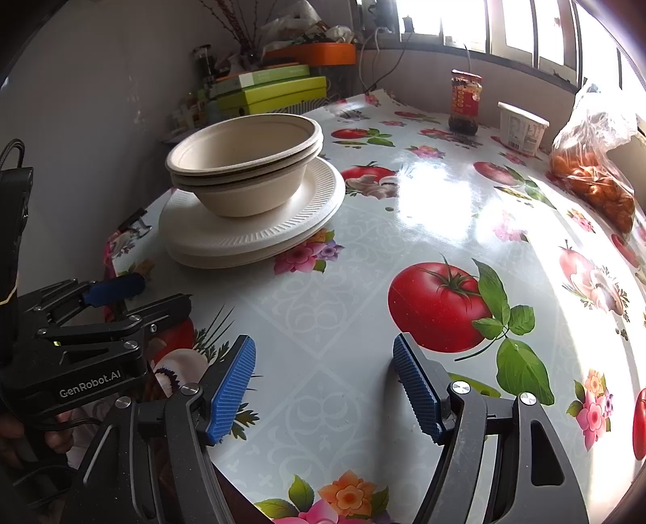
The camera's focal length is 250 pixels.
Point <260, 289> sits 16 cm from the camera.
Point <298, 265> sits 17 cm from the camera.
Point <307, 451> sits 9 cm from the camera.
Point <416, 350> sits 10 cm from the camera.
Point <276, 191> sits 17 cm from the camera.
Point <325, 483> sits 8 cm from the camera.
